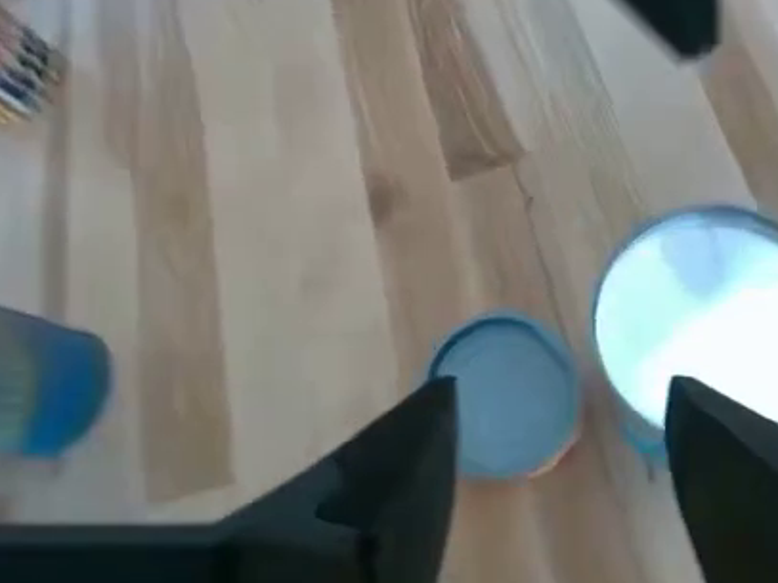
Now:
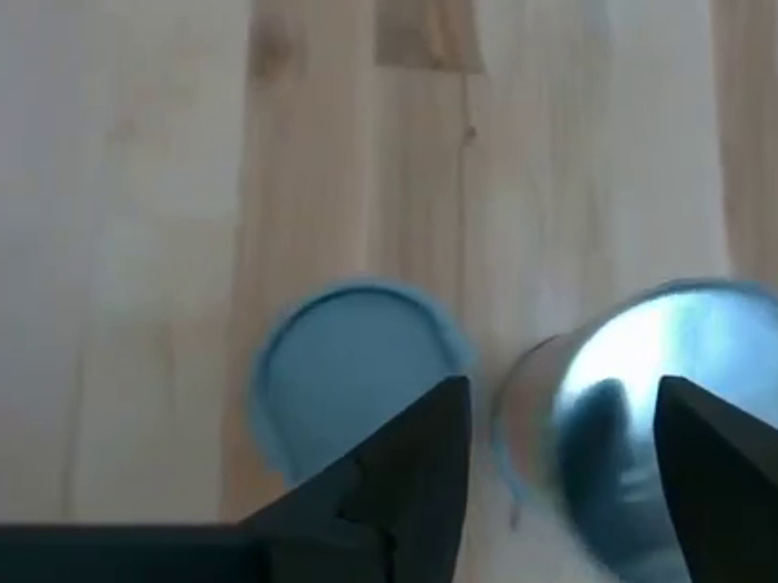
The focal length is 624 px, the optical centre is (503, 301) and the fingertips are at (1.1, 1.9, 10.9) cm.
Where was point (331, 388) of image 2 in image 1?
[476, 399]
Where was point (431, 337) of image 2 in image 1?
[535, 340]
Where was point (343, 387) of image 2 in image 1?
[484, 395]
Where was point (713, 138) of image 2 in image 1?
[717, 134]
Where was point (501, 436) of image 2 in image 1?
[620, 408]
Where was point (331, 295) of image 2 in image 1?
[458, 334]
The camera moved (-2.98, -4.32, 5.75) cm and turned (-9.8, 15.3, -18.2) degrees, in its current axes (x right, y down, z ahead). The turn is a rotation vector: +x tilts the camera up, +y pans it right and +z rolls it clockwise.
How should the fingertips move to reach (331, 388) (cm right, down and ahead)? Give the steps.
Match in image 1: (476, 399)
Lens distortion: small
With the camera's turn undone = (476, 399) rotated by (9.8, -15.3, 18.2) degrees = (293, 254)
Parallax in y = 254 - 388 = -134 px
Pixels from centre = 254 - 301 = -47 px
Depth = (focal length · move down - pixels from centre · move ahead) / parallax = (624 · (-4.32) - (-47) · 5.75) / (-134) = (-2695.68 - (-270.25)) / (-134) = -2425.43 / (-134) = 18.1 cm
Right of the camera = (x - centre x) · depth / focal length = (331 - 503) · 18.1 / 624 = -5.0 cm
Down from the camera = (y - centre y) · depth / focal length = (388 - 301) · 18.1 / 624 = 2.5 cm
Offset = (right, down, depth) - fingertips = (-5.0, 2.5, 18.1) - (1.1, 1.9, 10.9) = (-6.1, 0.6, 7.2) cm
Would the fingertips close on that exact spot? no
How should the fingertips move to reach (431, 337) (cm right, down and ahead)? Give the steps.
Match in image 1: (535, 340)
Lens distortion: small
With the camera's turn undone = (535, 340) rotated by (9.8, -15.3, 18.2) degrees = (371, 215)
Parallax in y = 215 - 337 = -122 px
Pixels from centre = 215 - 301 = -86 px
Depth = (focal length · move down - pixels from centre · move ahead) / parallax = (624 · (-4.32) - (-86) · 5.75) / (-122) = (-2695.68 - (-494.5)) / (-122) = -2201.18 / (-122) = 18.0 cm
Right of the camera = (x - centre x) · depth / focal length = (431 - 503) · 18.0 / 624 = -2.1 cm
Down from the camera = (y - centre y) · depth / focal length = (337 - 301) · 18.0 / 624 = 1.0 cm
Offset = (right, down, depth) - fingertips = (-2.1, 1.0, 18.0) - (1.1, 1.9, 10.9) = (-3.2, -0.9, 7.1) cm
Would the fingertips close on that exact spot? no
